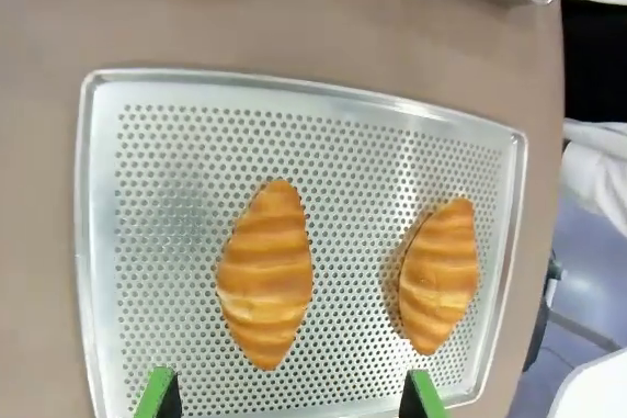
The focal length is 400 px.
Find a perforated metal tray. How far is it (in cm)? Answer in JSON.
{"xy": [178, 147], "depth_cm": 27.6}
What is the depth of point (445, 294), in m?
0.313
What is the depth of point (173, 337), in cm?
30.9
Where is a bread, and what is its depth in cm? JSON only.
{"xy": [263, 273], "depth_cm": 27.0}
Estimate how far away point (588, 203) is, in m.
0.445
